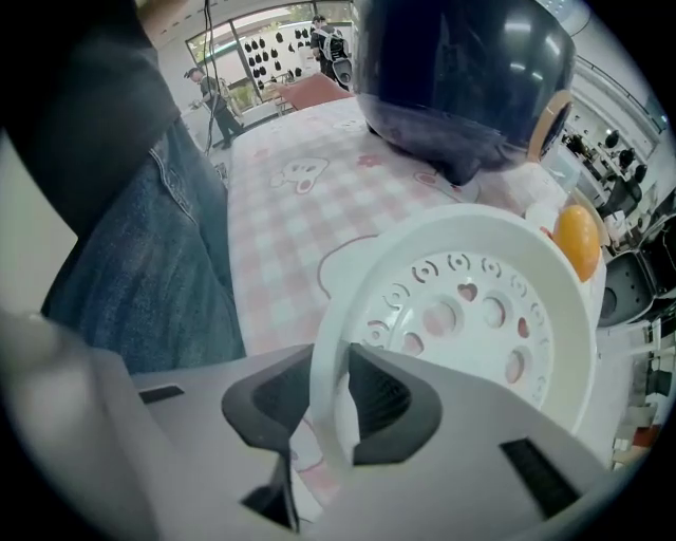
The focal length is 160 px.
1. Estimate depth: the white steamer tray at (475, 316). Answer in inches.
roughly 4.5 inches
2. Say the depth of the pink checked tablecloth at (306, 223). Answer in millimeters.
roughly 169 millimeters
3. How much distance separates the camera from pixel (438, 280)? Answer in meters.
roughly 0.126 meters
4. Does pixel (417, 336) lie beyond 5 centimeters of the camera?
yes
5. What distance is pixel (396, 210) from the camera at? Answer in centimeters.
roughly 15.9 centimeters
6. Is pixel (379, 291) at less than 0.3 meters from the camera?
yes
